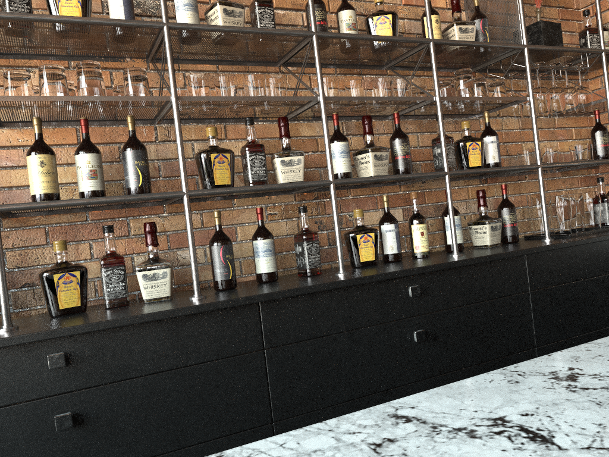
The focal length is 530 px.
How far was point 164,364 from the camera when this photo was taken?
5.24ft

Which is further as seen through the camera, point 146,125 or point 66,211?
point 146,125

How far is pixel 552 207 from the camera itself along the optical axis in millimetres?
2627

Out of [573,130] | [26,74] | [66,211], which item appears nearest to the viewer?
[26,74]

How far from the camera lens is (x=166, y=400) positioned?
5.23 feet

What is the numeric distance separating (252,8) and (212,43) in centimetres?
23

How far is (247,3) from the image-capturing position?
229cm

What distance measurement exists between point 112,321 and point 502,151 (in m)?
2.25

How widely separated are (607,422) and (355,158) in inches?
73.6

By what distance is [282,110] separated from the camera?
7.22 feet

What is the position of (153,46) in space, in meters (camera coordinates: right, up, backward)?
(-0.56, 0.68, -1.97)

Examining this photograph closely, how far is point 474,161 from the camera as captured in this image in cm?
249

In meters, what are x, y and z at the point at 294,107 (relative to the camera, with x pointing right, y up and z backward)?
(-0.04, 0.50, -2.16)

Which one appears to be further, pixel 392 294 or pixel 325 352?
pixel 392 294

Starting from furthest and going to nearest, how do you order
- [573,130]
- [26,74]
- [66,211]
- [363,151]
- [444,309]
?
[573,130] > [363,151] > [444,309] > [66,211] > [26,74]

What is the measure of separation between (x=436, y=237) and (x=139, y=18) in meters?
1.69

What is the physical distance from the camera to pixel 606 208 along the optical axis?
2880mm

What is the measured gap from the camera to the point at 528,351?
2.24 meters

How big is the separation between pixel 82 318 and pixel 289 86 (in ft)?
4.34

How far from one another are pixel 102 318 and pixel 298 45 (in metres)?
1.29

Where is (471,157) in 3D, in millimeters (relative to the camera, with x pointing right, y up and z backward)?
(788, 332, -2484)

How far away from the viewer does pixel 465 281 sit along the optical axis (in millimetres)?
2115

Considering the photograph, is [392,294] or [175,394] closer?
[175,394]
